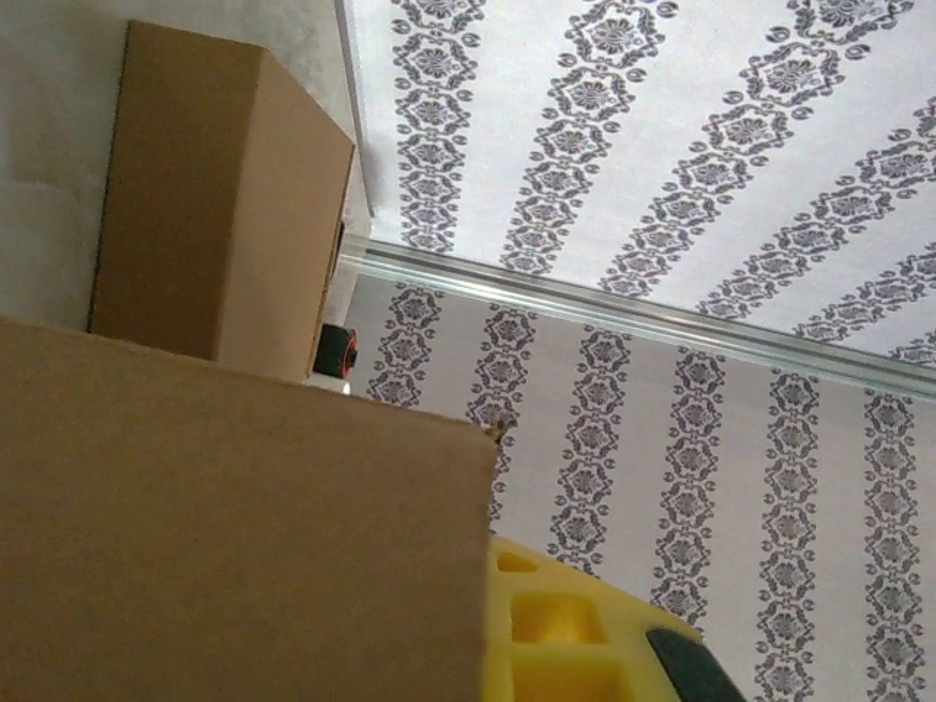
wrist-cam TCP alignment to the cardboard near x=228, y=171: 8.6 cm left, then 4.1 cm up
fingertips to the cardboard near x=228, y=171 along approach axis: 14.8 cm
